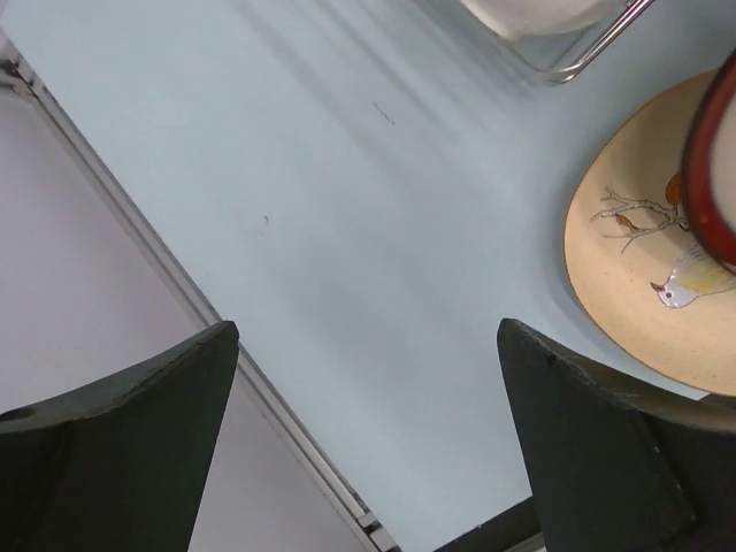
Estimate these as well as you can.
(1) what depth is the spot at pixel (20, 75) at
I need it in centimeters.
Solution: Around 46.2 centimeters.
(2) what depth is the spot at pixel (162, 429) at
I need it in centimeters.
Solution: Around 9.7 centimeters.
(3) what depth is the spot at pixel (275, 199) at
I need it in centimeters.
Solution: Around 39.2 centimeters.
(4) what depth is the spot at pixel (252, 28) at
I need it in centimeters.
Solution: Around 37.4 centimeters.
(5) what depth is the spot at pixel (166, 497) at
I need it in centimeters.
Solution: Around 9.9 centimeters.
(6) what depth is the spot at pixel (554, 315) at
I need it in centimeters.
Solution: Around 33.4 centimeters.
